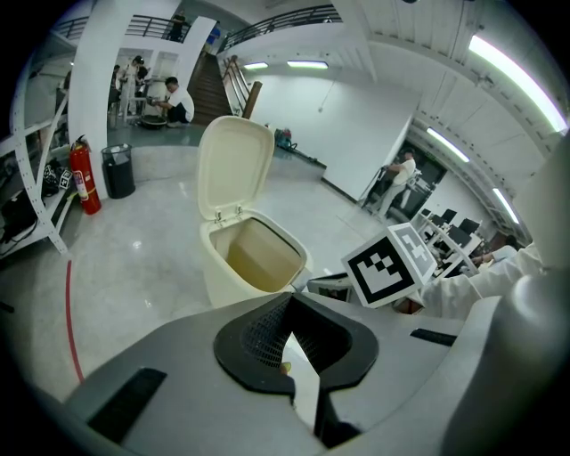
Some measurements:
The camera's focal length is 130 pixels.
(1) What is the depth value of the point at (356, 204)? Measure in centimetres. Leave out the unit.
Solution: 284.1
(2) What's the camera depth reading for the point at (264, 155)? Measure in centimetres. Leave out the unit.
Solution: 31.1
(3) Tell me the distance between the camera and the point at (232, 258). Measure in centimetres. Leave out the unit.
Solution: 48.9
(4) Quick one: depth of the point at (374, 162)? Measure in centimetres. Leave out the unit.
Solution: 239.3
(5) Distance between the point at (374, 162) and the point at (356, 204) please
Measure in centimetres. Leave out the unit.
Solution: 99.1
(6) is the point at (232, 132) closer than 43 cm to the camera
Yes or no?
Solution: yes
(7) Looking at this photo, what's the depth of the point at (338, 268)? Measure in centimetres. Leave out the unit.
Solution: 95.5
